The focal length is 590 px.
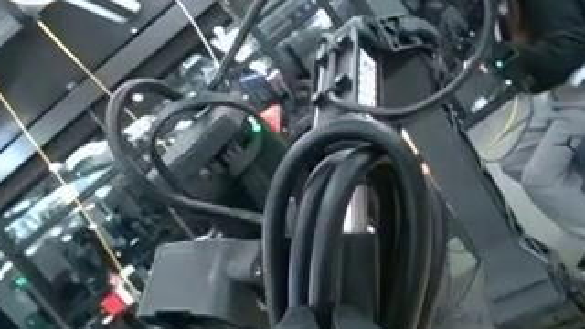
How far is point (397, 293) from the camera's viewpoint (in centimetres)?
11.4

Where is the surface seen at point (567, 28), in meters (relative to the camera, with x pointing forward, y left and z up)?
(1.782, -0.792, 0.387)

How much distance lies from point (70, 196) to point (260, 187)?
437.4 cm

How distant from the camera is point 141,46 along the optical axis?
4.28m

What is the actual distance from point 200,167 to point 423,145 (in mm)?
328

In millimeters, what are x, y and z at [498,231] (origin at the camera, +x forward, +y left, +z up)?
(530, -183, -60)

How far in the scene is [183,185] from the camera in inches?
11.03

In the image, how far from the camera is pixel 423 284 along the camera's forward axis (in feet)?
0.37

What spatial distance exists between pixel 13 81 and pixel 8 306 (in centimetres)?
165.9

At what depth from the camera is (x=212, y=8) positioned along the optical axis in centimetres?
425.9

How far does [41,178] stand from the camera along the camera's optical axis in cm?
432.2

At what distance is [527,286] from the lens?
51.4 centimetres

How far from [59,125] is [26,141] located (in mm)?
275

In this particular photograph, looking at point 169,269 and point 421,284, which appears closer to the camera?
point 421,284

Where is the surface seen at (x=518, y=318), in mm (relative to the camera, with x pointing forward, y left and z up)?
(516, -199, -137)

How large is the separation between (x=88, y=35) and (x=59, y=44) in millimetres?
224

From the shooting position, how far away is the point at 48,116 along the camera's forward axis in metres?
4.33

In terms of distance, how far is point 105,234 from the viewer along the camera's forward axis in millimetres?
4347

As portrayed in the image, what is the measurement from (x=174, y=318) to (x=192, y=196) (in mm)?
67
